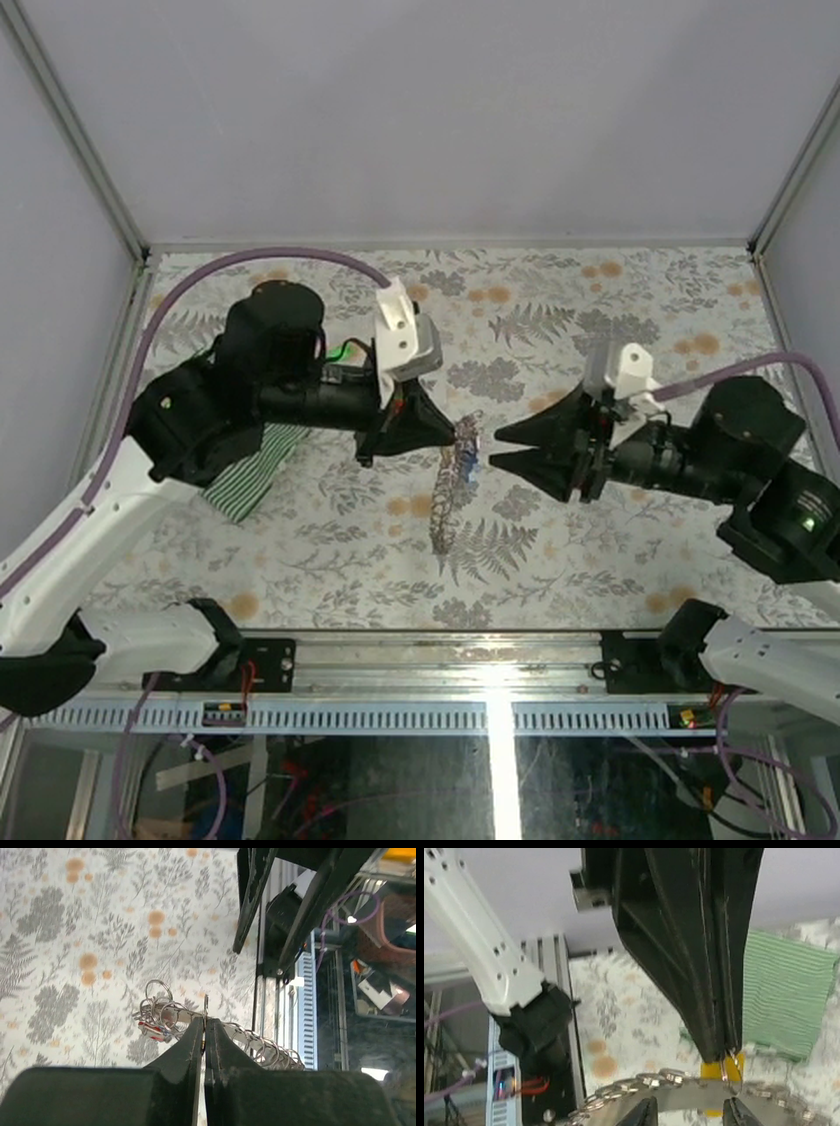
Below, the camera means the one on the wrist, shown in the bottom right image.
Give the horizontal offset in the image from the fingertips to the yellow key at (715, 1073). Answer in metres.
right 0.011 m
would 0.02 m of forward travel leave the gripper short of the yellow key at (715, 1073)
A. Yes B. No
A
